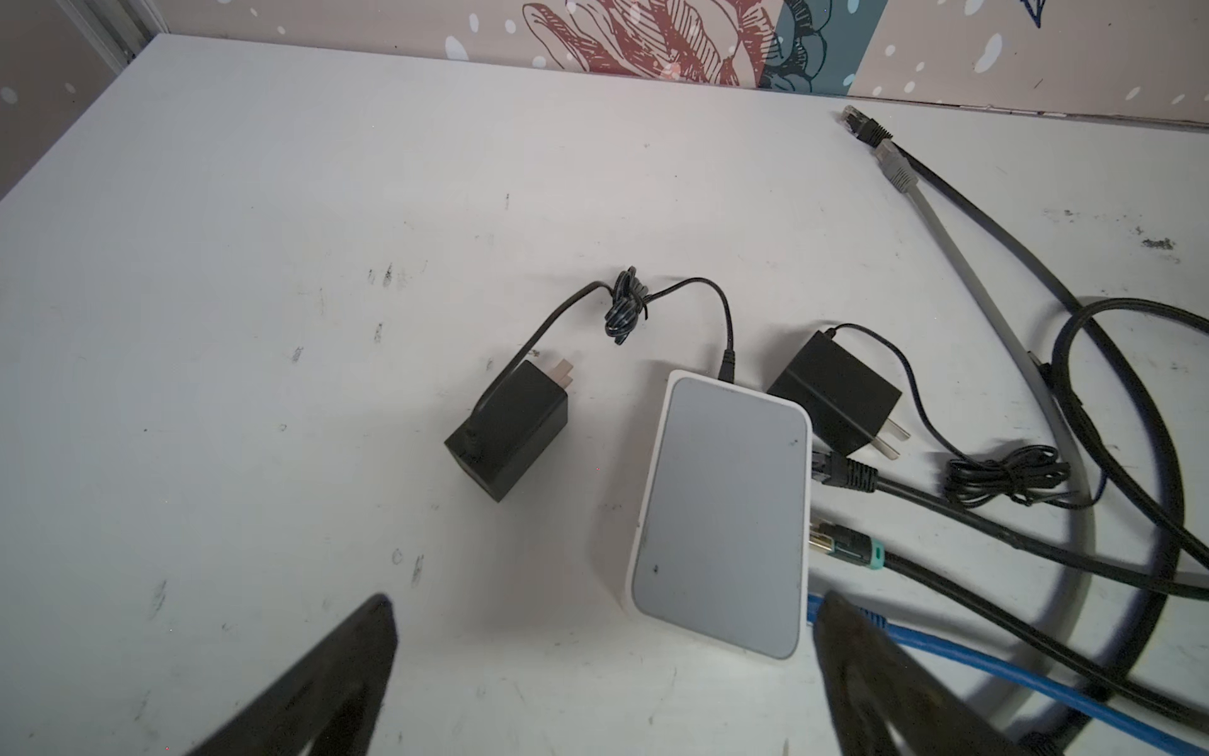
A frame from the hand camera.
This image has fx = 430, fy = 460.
Would you say the switch is wider than 3 centimeters?
=> yep
Tell me: the switch or the table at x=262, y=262, which is nearer the camera?
=> The switch, by the look of it.
What is the true length of the switch, not its size in pixels?
=> My estimate is 10.3 centimeters.
